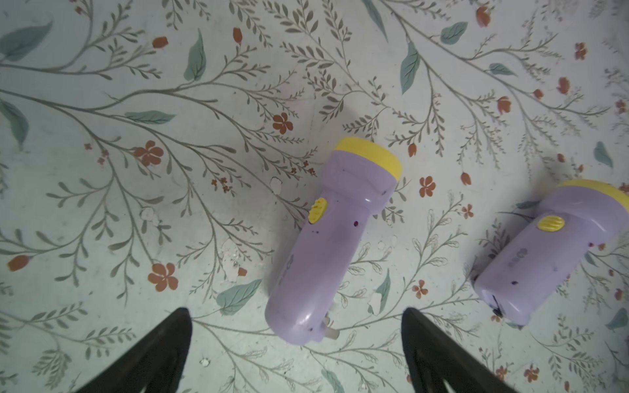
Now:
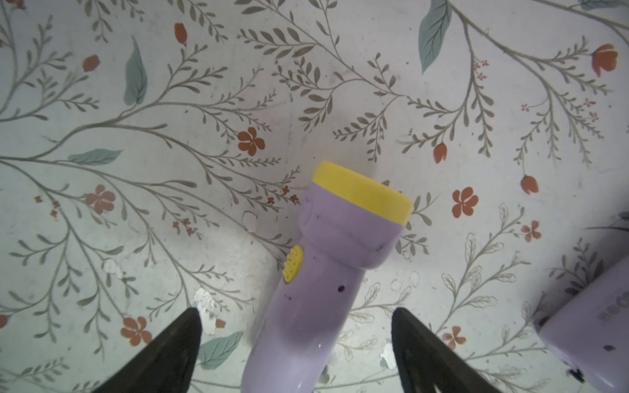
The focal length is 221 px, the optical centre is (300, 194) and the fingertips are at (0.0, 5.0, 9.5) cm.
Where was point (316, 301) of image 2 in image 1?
[337, 234]
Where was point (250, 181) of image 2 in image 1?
[279, 153]
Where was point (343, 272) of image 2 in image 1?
[358, 211]
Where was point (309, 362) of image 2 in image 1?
[331, 280]
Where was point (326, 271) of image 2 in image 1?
[345, 211]
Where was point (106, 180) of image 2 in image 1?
[158, 138]
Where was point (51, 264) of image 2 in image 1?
[88, 207]
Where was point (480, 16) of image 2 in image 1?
[436, 66]
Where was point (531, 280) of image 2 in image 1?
[468, 246]
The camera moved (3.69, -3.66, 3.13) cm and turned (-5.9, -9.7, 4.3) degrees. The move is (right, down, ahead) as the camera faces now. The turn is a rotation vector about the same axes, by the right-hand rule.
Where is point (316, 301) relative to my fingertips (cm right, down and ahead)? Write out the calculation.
Same point in image 1: (337, 234)
Lens distortion: small
Without the rotation = (337, 234) rotated by (5.9, 9.7, -4.3) degrees = (378, 208)
Disparity in y = 208 - 301 = -93 px
Pixels from centre = 208 - 194 = 14 px
Depth = (focal length × move down - pixels from centre × move ahead) / disparity = (221 × (-3.66) - 14 × 3.13) / (-93) = (-808.86 - 43.82) / (-93) = -852.68 / (-93) = 9.2 cm
Right of the camera ≈ 0.7 cm
Down from the camera ≈ 4.2 cm
Offset = (right, down, depth) - fingertips = (0.7, 4.2, 9.2) - (0.0, 5.0, 9.5) = (0.7, -0.8, -0.3) cm
Between the fingers? yes
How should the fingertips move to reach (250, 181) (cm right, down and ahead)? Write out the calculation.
Same point in image 1: (279, 153)
Lens distortion: small
Without the rotation = (279, 153) rotated by (5.9, 9.7, -4.3) degrees = (312, 129)
Disparity in x = 312 - 250 = 62 px
Pixels from centre = 312 - 300 = 12 px
Depth = (focal length × move right - pixels from centre × move ahead) / disparity = (221 × 3.69 - 12 × 3.13) / 62 = (815.49 - 37.56) / 62 = 777.93 / 62 = 12.5 cm
Right of the camera = (x - centre x) × depth / focal length = (250 - 300) × 12.5 / 221 = -2.8 cm
Down from the camera = (y - centre y) × depth / focal length = (181 - 194) × 12.5 / 221 = -0.7 cm
Offset = (right, down, depth) - fingertips = (-2.8, -0.7, 12.5) - (0.0, 5.0, 9.5) = (-2.8, -5.7, 3.0) cm
Between the fingers? no
